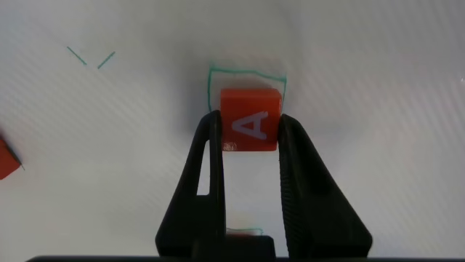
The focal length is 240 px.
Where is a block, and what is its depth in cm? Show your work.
Location: (251, 105)
Endpoints: (251, 89), (251, 151)
Size in the image = 151 - 89 = 62 px
Real size ≈ 3.1 cm
Depth = focal length · real size / size in the image = 240 · 3.1 / 62 = 12.0 cm
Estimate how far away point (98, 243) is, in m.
0.17
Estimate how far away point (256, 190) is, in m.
0.15
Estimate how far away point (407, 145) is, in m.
0.14
